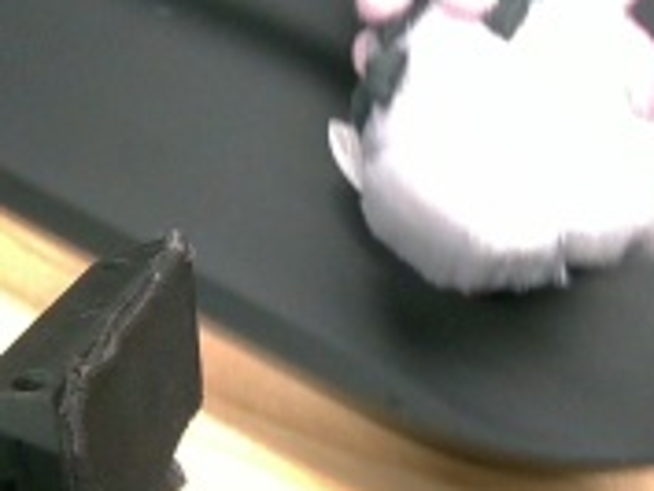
Seen from the camera, the point at (134, 71) lies at a depth of 18.2 centimeters.
The point at (515, 249) appears at a camera distance of 12.1 centimeters.
Along the camera's viewing axis, the point at (131, 27) is 18.6 centimeters out.
Measured in 3D, the distance from the point at (515, 249) to the black-and-white plush toy seen at (522, 134) is 1.7 centimeters.
